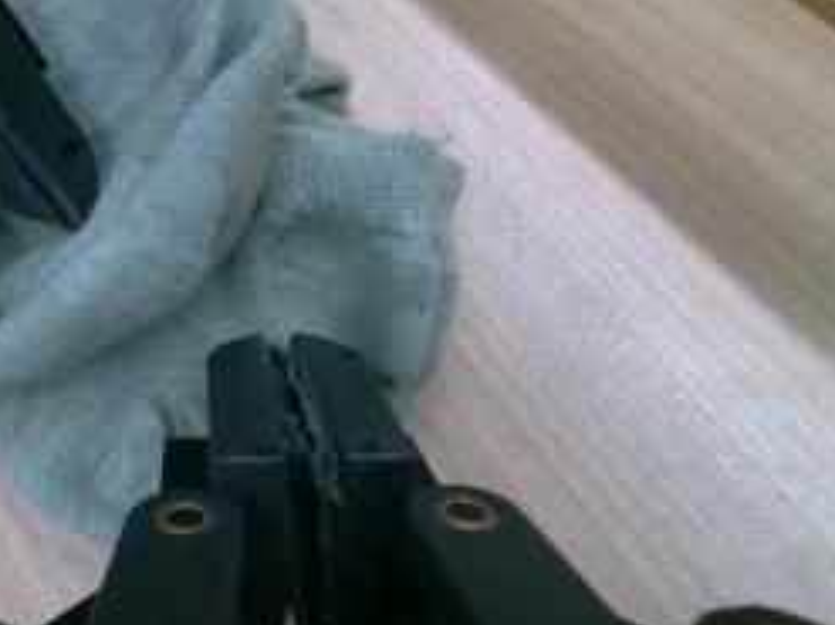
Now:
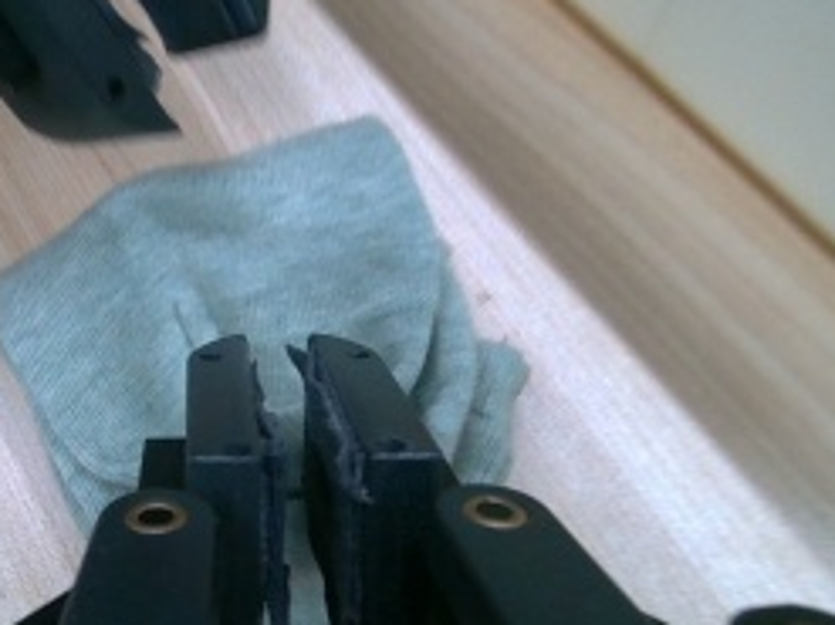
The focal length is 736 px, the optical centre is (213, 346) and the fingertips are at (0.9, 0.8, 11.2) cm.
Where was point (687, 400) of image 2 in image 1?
[690, 226]
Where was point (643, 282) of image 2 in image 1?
[631, 99]
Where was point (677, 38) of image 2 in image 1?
out of view
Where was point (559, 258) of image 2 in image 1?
[529, 84]
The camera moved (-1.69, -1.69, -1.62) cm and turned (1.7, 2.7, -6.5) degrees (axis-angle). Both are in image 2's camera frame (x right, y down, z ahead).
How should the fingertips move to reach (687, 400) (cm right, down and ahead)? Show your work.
Same point in image 1: (690, 226)
Lens distortion: small
Corrected for the turn = (690, 226) rotated by (-1.7, -2.7, 6.5) degrees = (650, 302)
Parallax in y = 302 − 400 = -98 px
Pixels from centre = 302 − 346 = -44 px
Depth = (focal length × move down − pixels from centre × move ahead) ÷ parallax = (736 × (-1.69) − (-44) × (-1.62)) ÷ (-98) = (-1243.84 − 71.28) ÷ (-98) = -1315.12 ÷ (-98) = 13.4 cm
Right of the camera = (x − centre x) × depth ÷ focal length = (687 − 213) × 13.4 ÷ 736 = 8.6 cm
Down from the camera = (y − centre y) × depth ÷ focal length = (400 − 346) × 13.4 ÷ 736 = 1.0 cm
From the fingertips = (right, down, depth) − fingertips = (8.6, 1.0, 13.4) − (0.9, 0.8, 11.2) = (7.7, 0.2, 2.2) cm
Would closing now pinch that exact spot? no
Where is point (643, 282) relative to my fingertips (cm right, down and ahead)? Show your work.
Same point in image 1: (631, 99)
Lens distortion: small
Corrected for the turn = (631, 99) rotated by (-1.7, -2.7, 6.5) degrees = (606, 174)
Parallax in y = 174 − 282 = -108 px
Pixels from centre = 174 − 346 = -172 px
Depth = (focal length × move down − pixels from centre × move ahead) ÷ parallax = (736 × (-1.69) − (-172) × (-1.62)) ÷ (-108) = (-1243.84 − 278.64) ÷ (-108) = -1522.48 ÷ (-108) = 14.1 cm
Right of the camera = (x − centre x) × depth ÷ focal length = (643 − 213) × 14.1 ÷ 736 = 8.2 cm
Down from the camera = (y − centre y) × depth ÷ focal length = (282 − 346) × 14.1 ÷ 736 = -1.2 cm
From the fingertips = (right, down, depth) − fingertips = (8.2, -1.2, 14.1) − (0.9, 0.8, 11.2) = (7.3, -2.0, 2.9) cm
Would closing now pinch that exact spot? no
